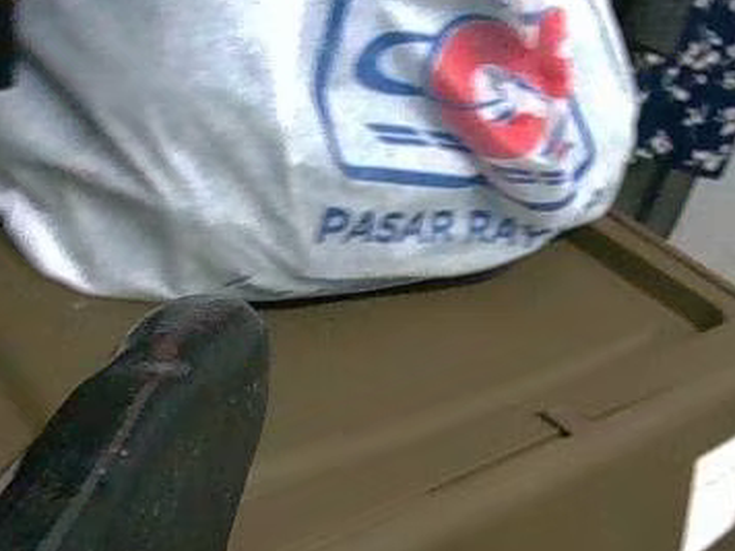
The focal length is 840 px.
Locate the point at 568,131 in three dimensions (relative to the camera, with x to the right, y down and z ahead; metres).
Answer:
(0.096, -0.069, 0.393)

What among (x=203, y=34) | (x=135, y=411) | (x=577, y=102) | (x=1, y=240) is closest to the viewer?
(x=135, y=411)

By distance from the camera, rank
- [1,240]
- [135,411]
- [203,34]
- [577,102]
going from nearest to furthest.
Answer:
[135,411], [203,34], [1,240], [577,102]

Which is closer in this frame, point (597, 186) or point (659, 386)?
point (659, 386)

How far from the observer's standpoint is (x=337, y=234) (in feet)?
1.064

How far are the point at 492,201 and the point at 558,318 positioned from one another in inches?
2.84

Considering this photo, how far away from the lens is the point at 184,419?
76mm

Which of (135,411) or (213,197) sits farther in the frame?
(213,197)

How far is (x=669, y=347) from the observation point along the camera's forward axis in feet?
1.276

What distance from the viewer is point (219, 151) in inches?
11.68

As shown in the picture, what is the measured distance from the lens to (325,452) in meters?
0.274

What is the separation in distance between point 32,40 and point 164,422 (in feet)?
0.872

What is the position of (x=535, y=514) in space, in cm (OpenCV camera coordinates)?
(5.7, 8.1, 27.6)

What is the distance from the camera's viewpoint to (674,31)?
0.887 meters

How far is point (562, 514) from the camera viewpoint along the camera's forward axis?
28.8cm

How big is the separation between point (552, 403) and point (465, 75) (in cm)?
13.4

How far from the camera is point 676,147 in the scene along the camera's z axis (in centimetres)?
120.6

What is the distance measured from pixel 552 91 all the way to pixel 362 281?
0.113m

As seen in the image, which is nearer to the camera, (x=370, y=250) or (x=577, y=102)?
(x=370, y=250)

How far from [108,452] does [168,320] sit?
0.025 m

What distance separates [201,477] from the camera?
80 mm

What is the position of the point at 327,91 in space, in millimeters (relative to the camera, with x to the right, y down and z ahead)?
(-14, -65, 305)

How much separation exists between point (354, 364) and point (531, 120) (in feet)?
0.407
